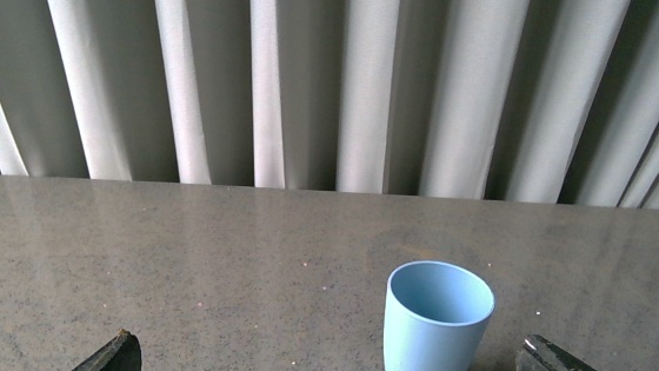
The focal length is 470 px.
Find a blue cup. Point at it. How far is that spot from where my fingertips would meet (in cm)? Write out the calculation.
Where the fingertips would meet: at (322, 348), depth: about 10.2 cm
Blue cup: at (435, 332), depth: about 32.4 cm
Forward = object depth - fingertip depth = 32.4 - 10.2 = 22.2 cm
Right of the fingertips: about 9.8 cm
Down from the fingertips: about 3.6 cm
Total distance = sqrt(forward^2 + right^2 + down^2) = sqrt(22.2^2 + 9.8^2 + 3.6^2) = 24.5 cm
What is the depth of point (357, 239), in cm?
61.0
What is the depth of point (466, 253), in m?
0.584
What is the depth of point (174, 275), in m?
0.541
